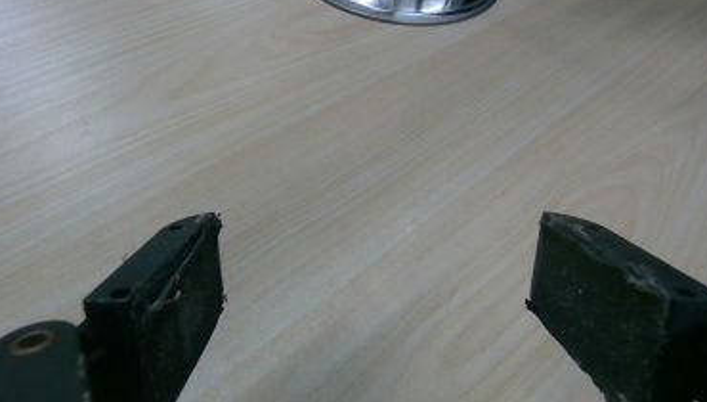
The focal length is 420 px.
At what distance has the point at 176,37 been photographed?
23.8cm

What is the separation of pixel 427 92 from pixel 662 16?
21.4 centimetres

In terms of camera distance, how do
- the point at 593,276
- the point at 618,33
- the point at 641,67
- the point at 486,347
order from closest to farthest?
the point at 593,276, the point at 486,347, the point at 641,67, the point at 618,33

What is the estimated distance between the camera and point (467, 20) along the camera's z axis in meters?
0.278

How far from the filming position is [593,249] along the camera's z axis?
0.234 ft

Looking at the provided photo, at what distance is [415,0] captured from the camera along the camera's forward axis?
279 millimetres

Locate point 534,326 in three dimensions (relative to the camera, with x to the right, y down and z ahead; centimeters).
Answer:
(6.5, 4.5, 15.0)

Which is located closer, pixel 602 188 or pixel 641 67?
pixel 602 188

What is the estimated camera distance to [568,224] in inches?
3.10

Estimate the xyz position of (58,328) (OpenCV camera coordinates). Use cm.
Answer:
(-4.5, 1.9, 6.1)

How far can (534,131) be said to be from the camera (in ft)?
0.710

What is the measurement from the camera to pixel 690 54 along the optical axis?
0.909ft

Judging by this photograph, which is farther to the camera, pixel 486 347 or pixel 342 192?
pixel 342 192

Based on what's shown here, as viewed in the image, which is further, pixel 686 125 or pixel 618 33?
pixel 618 33

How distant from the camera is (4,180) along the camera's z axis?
0.546ft

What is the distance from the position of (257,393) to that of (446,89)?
7.04 inches

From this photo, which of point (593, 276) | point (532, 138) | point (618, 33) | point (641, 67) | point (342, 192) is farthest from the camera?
point (618, 33)

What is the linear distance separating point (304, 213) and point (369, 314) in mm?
50

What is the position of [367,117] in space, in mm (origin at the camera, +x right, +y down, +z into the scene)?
(7, -42, 211)

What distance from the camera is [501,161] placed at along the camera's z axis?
200mm

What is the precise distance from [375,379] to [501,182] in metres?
0.107

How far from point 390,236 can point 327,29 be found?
15.2cm

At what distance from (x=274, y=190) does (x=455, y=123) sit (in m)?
0.100
